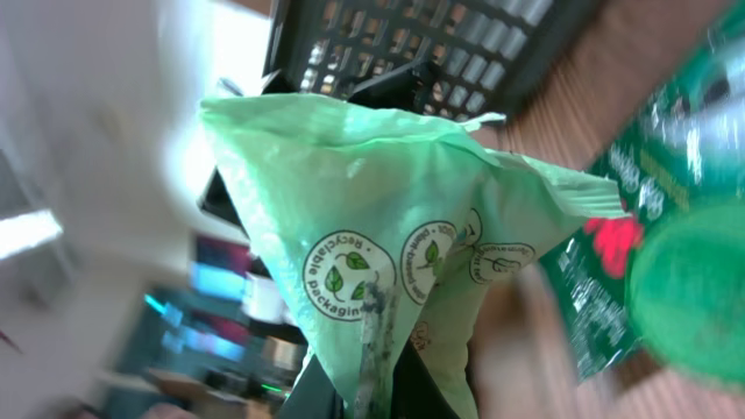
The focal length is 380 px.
[request] In three-dimensional space, how far apart are the printed label at (x=347, y=261) and the grey plastic basket at (x=495, y=41)? In cm, please. Reply in plain English.
[reply] About 37.5 centimetres apart.
[request] I'm curious how wide the printed label at (x=347, y=261) is. In cm, please. Reply in plain English.
[reply] Maybe 1.5 centimetres.
[request] How far does the camera sit from the grey plastic basket? In cm, please. Reply in plain English.
[reply] 37.3 centimetres or so.
[request] Where along the depth axis is the mint-green pouch, counting from the camera? In cm, please. Reply in plain English.
[reply] 7.1 centimetres.
